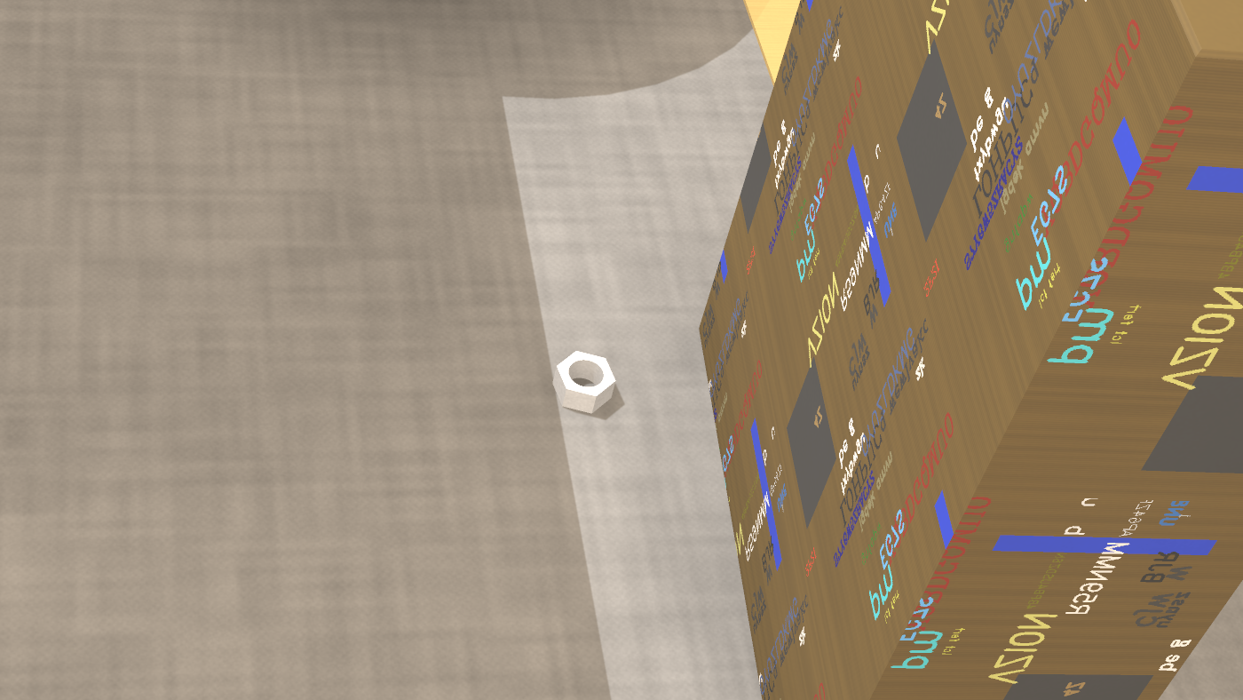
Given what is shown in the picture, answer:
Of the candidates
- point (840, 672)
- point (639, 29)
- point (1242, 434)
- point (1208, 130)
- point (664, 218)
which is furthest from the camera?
point (639, 29)

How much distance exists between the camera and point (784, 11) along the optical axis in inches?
23.68

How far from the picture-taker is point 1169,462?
32.1 cm

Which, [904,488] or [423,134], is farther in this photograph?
[423,134]

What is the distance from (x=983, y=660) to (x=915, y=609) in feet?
0.078

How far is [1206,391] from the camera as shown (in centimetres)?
30.8

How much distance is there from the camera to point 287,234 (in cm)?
50.7

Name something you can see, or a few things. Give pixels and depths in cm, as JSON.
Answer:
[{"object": "nut", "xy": [588, 371], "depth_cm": 49.0}]

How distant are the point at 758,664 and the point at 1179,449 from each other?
14.7 centimetres

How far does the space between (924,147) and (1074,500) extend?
68 millimetres

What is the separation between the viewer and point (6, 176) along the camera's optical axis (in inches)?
19.78

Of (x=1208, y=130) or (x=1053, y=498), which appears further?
(x=1053, y=498)

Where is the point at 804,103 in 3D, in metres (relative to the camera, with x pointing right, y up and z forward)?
(0.039, 0.052, 0.425)

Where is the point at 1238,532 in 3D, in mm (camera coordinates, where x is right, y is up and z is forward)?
(104, -31, 339)

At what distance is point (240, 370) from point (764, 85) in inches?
7.36

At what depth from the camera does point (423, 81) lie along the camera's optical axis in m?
0.554

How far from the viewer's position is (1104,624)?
357 millimetres

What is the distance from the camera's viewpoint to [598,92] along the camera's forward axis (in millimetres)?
564
